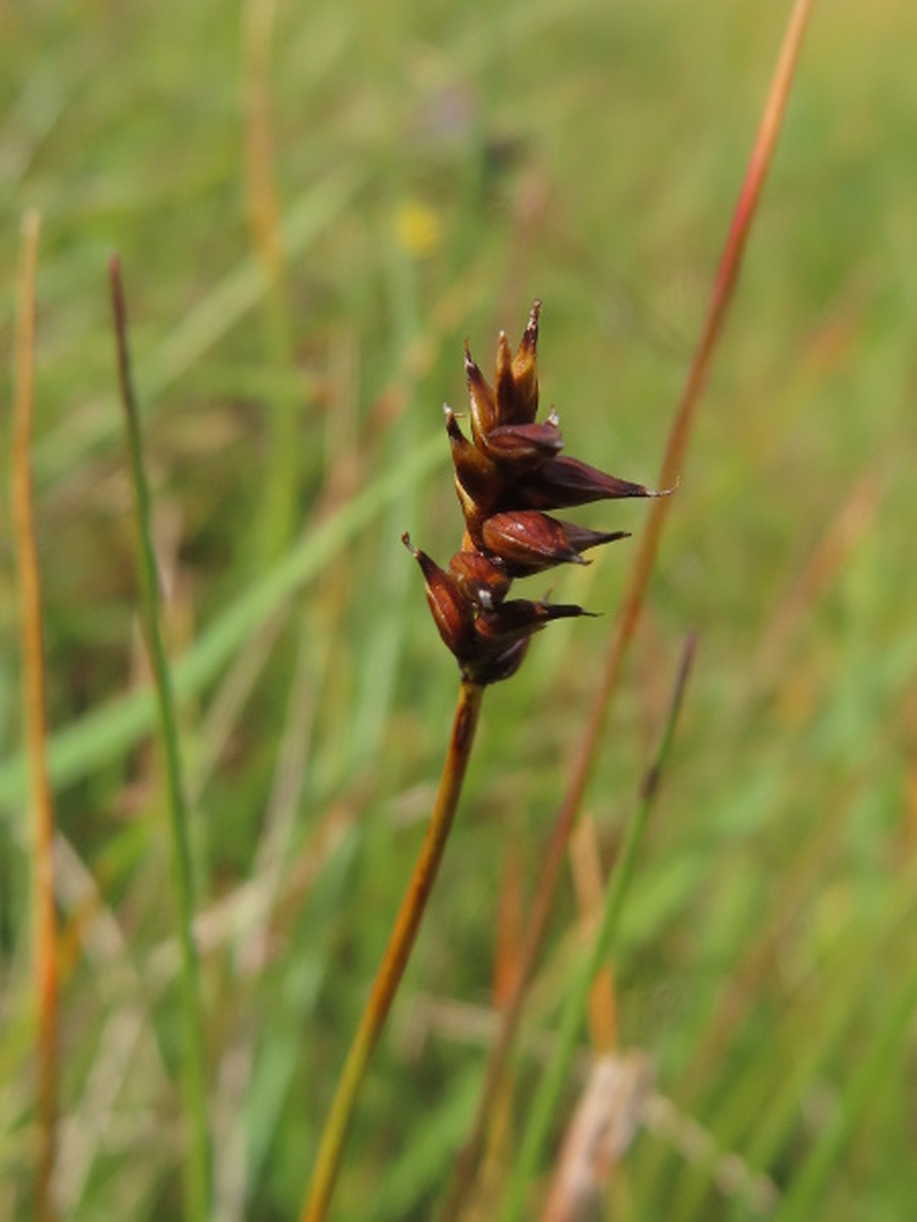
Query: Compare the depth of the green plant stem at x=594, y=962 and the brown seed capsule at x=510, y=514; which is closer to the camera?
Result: the brown seed capsule
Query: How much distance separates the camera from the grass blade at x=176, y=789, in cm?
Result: approximately 8.6 cm
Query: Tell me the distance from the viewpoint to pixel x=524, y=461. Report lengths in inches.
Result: approximately 2.6 in
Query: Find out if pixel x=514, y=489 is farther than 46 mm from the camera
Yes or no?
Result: yes
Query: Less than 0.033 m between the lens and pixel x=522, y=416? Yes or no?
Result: no
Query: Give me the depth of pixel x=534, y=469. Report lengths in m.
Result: approximately 0.066 m
